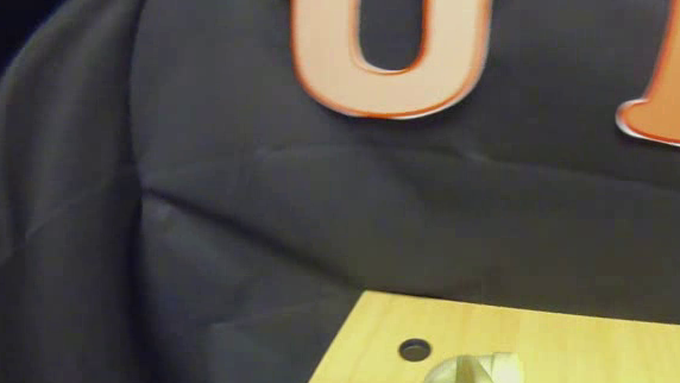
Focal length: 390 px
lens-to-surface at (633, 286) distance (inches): 17
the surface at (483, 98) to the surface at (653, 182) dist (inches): 10
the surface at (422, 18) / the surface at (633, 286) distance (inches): 21
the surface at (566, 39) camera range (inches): 13
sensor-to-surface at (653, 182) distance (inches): 14
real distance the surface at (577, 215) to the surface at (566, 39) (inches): 11
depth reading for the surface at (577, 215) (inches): 17
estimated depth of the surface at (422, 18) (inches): 16
